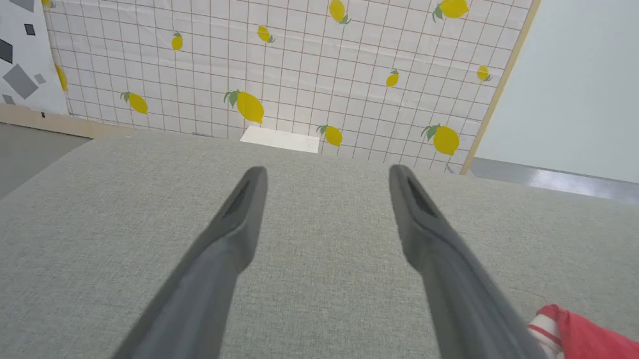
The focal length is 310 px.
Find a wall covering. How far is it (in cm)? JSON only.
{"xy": [334, 38], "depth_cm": 82.1}
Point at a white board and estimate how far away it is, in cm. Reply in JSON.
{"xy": [610, 111], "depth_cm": 103.6}
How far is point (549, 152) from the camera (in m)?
1.13
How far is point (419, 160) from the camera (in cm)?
97.6
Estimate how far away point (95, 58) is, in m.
0.88
